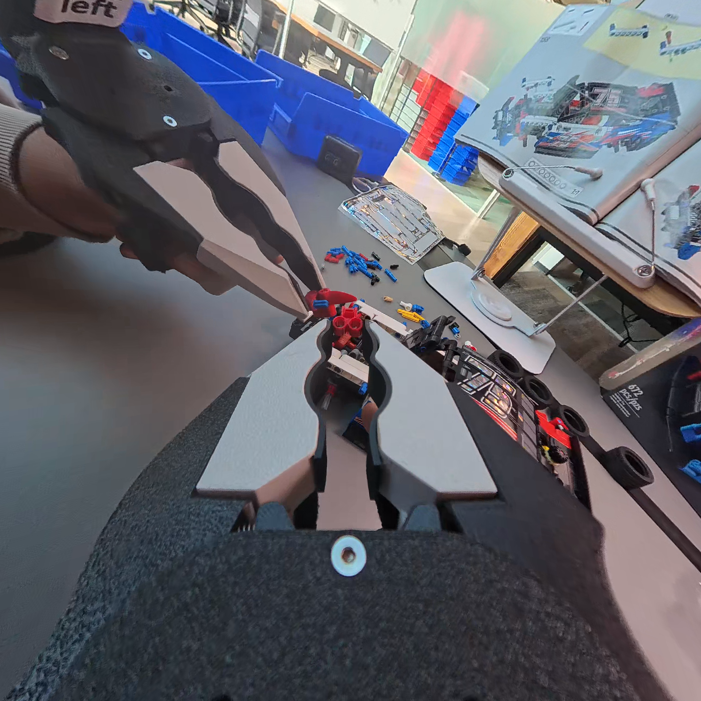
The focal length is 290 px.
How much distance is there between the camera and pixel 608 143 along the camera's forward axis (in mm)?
330

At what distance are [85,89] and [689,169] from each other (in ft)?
1.579

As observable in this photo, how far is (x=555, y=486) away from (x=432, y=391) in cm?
3.7

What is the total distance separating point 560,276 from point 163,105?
14.216 ft

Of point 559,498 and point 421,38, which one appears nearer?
point 559,498

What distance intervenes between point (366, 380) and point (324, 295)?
74 millimetres

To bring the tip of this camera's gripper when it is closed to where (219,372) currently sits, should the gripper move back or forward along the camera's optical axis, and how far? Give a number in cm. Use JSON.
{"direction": "forward", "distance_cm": 7.1}

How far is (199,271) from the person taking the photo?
17.2 cm

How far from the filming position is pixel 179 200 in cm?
13.8

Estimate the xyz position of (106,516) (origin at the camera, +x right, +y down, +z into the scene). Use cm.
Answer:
(-12.3, 8.4, 14.8)

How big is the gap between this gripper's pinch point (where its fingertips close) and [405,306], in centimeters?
24.5

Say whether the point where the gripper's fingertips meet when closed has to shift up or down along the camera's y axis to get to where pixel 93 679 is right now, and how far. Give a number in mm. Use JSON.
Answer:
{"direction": "down", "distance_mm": 57}

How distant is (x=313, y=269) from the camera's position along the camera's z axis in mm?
174

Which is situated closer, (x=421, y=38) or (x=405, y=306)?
(x=405, y=306)

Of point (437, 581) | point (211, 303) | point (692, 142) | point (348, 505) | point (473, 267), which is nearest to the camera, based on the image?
point (437, 581)

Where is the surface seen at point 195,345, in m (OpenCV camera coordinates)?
(-0.121, -0.004, 0.230)

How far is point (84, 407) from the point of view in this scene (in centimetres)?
17.4

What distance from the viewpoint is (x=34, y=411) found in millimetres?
164

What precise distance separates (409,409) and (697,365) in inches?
19.58

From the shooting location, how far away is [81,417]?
170 millimetres

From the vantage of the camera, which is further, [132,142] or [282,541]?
[132,142]

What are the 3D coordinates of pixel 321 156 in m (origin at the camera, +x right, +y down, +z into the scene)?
(-0.056, -0.376, 0.571)

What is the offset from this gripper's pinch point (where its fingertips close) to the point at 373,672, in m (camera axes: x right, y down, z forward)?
(0.003, 0.056, -0.114)

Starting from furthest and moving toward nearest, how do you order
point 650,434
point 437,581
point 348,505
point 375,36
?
point 375,36 > point 650,434 > point 348,505 > point 437,581

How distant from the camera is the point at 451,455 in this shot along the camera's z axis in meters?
0.071

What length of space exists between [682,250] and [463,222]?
11.624 feet

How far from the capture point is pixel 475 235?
329.2 centimetres
